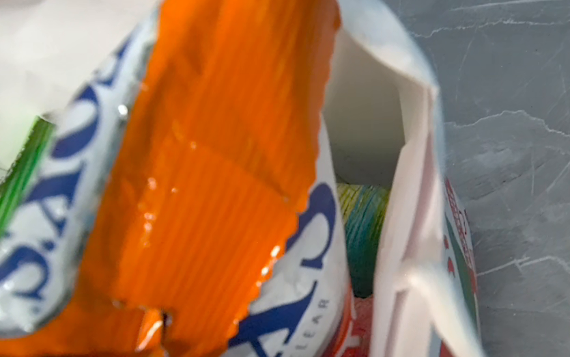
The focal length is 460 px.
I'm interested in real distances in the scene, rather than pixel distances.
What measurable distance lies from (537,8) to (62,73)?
1.100ft

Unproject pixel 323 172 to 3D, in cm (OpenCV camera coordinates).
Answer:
(0.7, -0.1, 7.6)

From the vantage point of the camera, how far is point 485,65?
1.153 feet

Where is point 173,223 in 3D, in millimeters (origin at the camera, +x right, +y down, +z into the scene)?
(-14, 6, 65)

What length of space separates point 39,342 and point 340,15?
0.199ft

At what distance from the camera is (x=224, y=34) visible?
0.065 meters

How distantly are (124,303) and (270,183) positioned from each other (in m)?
0.025

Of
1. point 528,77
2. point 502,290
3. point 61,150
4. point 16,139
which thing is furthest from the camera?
point 528,77

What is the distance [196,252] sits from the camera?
0.067 metres

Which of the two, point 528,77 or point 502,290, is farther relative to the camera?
point 528,77

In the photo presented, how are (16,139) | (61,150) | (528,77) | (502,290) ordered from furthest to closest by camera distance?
(528,77)
(502,290)
(16,139)
(61,150)

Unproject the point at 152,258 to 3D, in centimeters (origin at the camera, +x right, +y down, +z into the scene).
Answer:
(-1.7, 1.0, 6.4)

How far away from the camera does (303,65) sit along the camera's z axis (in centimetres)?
7.1

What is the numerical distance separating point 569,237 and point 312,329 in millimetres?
266

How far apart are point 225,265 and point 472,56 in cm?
34.8

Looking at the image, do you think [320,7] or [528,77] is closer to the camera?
[320,7]

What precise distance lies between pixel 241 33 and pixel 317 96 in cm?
1.5

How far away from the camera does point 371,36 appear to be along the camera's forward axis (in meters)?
0.084

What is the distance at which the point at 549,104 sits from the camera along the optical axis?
311 mm

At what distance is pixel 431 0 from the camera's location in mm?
405

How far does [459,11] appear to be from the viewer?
0.384 m

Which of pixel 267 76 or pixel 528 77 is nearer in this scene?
pixel 267 76

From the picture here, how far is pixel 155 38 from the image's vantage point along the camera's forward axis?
0.205 feet
